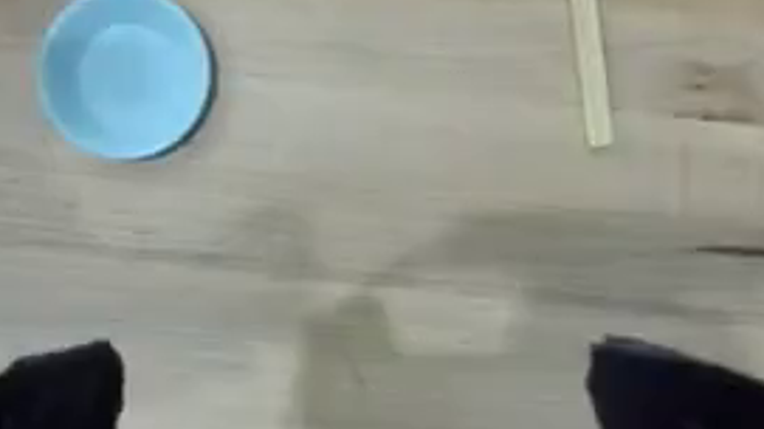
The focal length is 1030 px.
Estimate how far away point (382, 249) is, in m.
0.483
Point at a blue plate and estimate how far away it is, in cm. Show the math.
Pixel: (125, 71)
Opposite edges: (38, 73), (212, 73)
Span in the image = 212 − 38 = 174 px
Physical span ≈ 8.0 cm
Depth = focal length × physical span ÷ span in the image = 1030 × 8.0 ÷ 174 = 47.4 cm
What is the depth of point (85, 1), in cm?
47.0
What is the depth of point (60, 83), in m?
0.474
